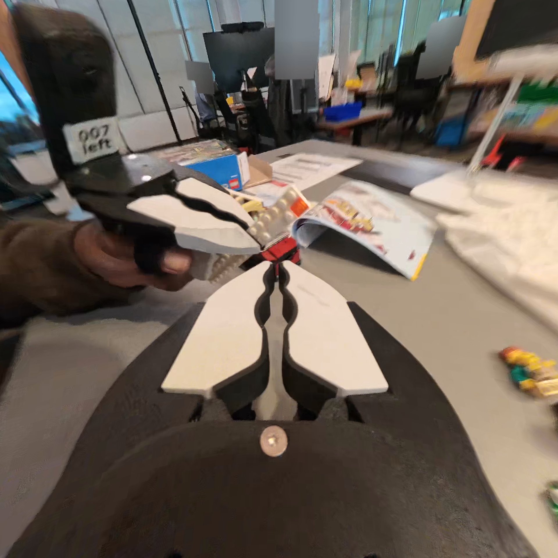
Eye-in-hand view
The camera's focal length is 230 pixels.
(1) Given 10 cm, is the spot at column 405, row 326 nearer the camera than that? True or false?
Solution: False.
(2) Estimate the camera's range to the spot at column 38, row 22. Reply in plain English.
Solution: In camera coordinates, the spot at column 38, row 22 has a depth of 11.6 cm.
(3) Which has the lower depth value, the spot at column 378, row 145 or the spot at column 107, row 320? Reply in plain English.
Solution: Out of the spot at column 378, row 145 and the spot at column 107, row 320, closest to the camera is the spot at column 107, row 320.
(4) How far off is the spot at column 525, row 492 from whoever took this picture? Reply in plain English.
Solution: Looking through the camera, the spot at column 525, row 492 is about 12.7 cm away.
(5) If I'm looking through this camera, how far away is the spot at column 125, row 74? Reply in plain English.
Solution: The scene depth at the spot at column 125, row 74 is 498.2 cm.
